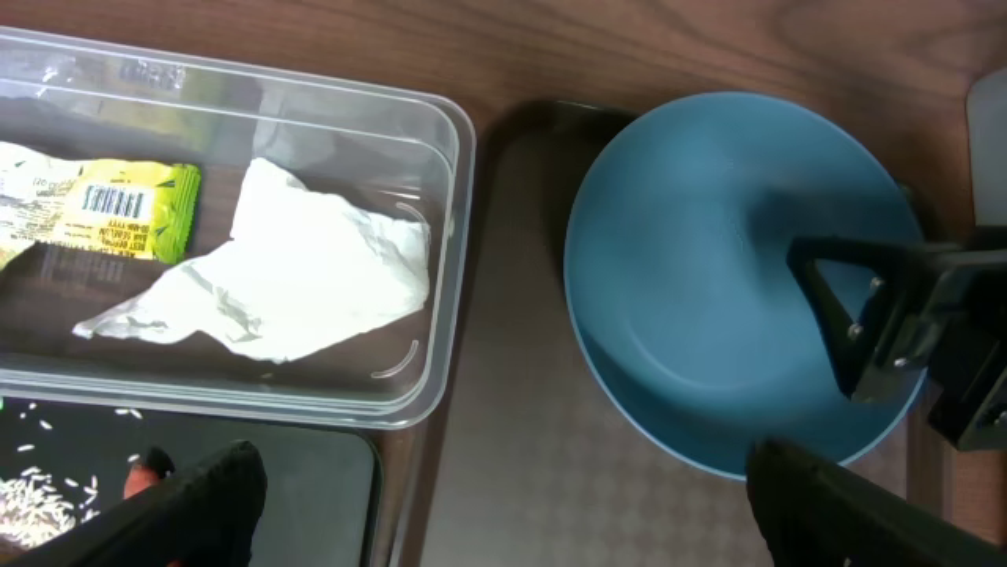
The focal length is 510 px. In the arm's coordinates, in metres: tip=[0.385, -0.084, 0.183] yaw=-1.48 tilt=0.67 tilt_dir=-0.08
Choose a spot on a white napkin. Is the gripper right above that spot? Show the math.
White napkin: pixel (312, 277)
Spot straight below the gripper: (458, 416)
Gap right in the picture ~ -0.078 m
Gap up in the picture ~ 0.069 m
Picture right, in the arm's axes = (cos(yaw), sin(yaw)) = (cos(-1.48), sin(-1.48)) = (0.091, -0.996)
Picture up, in the arm's axes = (-sin(yaw), cos(yaw)) = (0.996, 0.091)
Move = gap right * picture right + gap up * picture up = -0.078 * (0.091, -0.996) + 0.069 * (0.996, 0.091) = (0.062, 0.084) m
Target = tip + move = (0.385, -0.084) + (0.062, 0.084) = (0.447, 0.000) m
Distance to move = sqrt(0.062**2 + 0.084**2) = 0.104 m
Lined up (within 0.02 m)? 0.104 >= 0.02, so no
